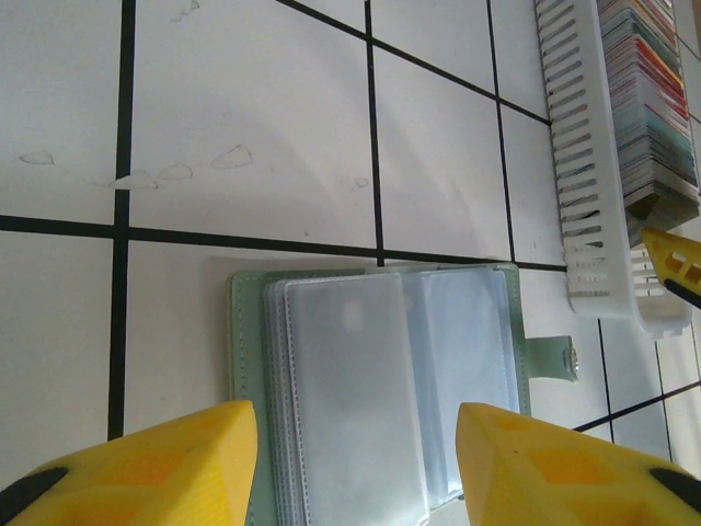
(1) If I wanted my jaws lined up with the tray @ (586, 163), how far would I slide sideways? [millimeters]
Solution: 144 mm to the right to line up with the tray @ (586, 163).
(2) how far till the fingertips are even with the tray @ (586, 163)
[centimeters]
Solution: The tray @ (586, 163) is 19.7 cm ahead.
